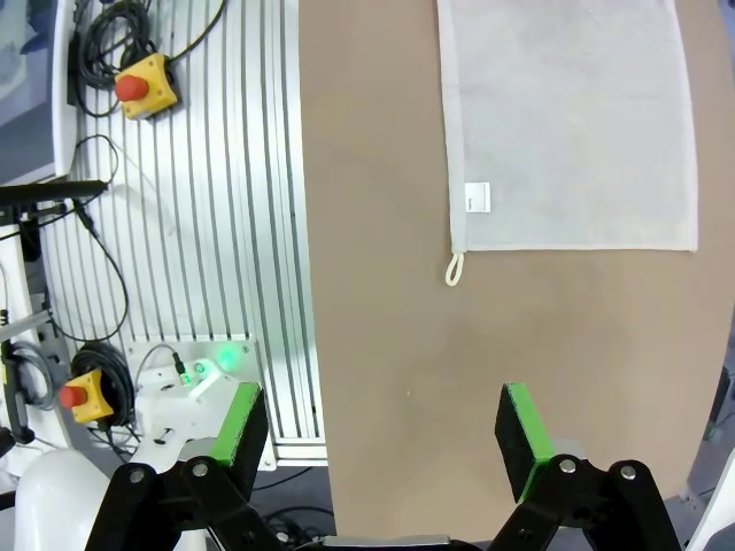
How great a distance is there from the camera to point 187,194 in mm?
570

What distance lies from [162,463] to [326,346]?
9.23 inches

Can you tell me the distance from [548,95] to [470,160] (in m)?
0.12

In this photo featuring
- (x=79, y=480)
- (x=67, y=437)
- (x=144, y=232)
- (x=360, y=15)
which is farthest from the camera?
(x=67, y=437)

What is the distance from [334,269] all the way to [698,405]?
0.58 metres

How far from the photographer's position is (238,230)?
57.9 centimetres

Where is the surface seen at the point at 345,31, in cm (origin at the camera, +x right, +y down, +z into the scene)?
(-2.6, -27.1, 38.8)

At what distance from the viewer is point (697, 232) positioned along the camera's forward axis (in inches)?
16.52

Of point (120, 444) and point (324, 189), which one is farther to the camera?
point (120, 444)

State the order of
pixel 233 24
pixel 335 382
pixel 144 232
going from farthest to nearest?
pixel 144 232 → pixel 233 24 → pixel 335 382

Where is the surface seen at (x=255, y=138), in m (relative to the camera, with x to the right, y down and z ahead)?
(-0.160, -0.207, 0.550)

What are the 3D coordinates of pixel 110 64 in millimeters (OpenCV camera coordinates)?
(-423, -361, 519)

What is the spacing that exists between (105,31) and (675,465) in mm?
1191

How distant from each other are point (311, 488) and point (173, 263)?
130.2 centimetres

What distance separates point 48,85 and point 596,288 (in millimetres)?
851

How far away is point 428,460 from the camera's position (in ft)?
1.63

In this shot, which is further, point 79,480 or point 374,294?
point 374,294

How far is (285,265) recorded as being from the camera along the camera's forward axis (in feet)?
1.93

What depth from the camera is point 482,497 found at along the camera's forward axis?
50.8 cm

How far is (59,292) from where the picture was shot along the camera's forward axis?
2.015ft

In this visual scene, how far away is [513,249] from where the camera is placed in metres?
0.43

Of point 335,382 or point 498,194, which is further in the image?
point 335,382

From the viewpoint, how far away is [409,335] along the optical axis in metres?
0.46
